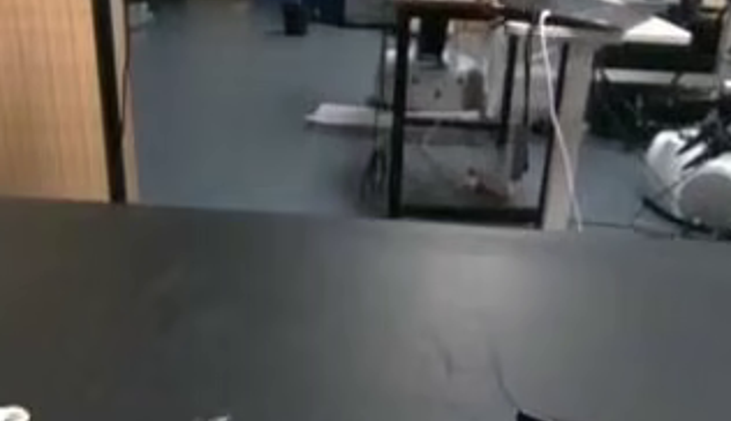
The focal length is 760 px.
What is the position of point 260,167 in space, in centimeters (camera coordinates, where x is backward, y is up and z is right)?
(-309.4, 17.0, -42.8)

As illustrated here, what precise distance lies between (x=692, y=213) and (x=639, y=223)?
17.7cm

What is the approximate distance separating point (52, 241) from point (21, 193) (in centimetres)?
164.9

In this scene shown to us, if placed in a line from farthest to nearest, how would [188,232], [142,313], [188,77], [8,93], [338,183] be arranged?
[188,77]
[338,183]
[8,93]
[188,232]
[142,313]

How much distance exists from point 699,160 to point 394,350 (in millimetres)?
2361

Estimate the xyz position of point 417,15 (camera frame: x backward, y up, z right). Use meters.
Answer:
(-2.181, 0.546, 0.144)

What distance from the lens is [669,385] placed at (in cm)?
41.3

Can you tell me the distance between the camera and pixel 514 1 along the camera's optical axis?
164.1cm

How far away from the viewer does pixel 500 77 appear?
148.46 inches

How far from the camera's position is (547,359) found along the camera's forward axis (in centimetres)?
43.2

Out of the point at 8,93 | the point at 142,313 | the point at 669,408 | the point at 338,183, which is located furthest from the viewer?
the point at 338,183

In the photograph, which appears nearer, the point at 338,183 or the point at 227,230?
the point at 227,230

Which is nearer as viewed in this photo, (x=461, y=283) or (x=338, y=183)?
(x=461, y=283)

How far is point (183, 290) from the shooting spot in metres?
0.489

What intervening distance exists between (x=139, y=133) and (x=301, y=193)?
3.283 feet

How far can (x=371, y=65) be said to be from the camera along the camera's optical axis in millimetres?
4886

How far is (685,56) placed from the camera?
146.10 inches

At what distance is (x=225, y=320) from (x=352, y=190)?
245.8cm

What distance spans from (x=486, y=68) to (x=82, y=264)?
3.467 m

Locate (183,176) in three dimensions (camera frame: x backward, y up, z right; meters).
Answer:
(-2.970, 0.129, -0.711)

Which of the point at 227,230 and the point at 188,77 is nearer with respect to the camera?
the point at 227,230

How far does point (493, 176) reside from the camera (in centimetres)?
305.7

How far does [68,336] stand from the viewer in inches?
17.16
